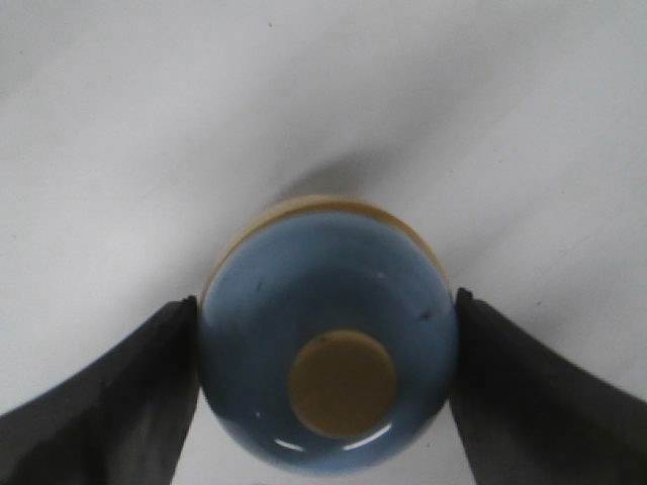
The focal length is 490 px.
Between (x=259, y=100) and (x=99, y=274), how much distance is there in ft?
0.267

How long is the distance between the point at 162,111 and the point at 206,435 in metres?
0.113

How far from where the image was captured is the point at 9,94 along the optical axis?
0.554ft

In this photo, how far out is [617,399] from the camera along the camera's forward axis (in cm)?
7.4

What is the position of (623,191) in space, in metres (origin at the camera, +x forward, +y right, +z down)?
(0.180, 0.107, -0.010)

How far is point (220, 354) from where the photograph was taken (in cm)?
9.6

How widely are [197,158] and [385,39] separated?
77 mm

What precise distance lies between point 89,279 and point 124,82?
69mm

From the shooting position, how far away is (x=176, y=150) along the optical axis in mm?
171

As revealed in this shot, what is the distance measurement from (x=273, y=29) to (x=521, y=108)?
91 millimetres

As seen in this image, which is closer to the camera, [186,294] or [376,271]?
[376,271]

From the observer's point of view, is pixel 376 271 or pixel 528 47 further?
pixel 528 47

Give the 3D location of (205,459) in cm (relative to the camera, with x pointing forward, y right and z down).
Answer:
(17.3, -4.1, 8.3)

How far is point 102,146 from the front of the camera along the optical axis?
170mm

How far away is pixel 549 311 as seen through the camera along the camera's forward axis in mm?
179

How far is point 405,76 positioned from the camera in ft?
0.573

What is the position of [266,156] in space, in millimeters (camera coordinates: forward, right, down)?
(172, -20, -22)

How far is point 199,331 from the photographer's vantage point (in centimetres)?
10.4

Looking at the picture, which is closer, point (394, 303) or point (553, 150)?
point (394, 303)

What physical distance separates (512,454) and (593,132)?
131 mm

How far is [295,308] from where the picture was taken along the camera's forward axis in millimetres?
92
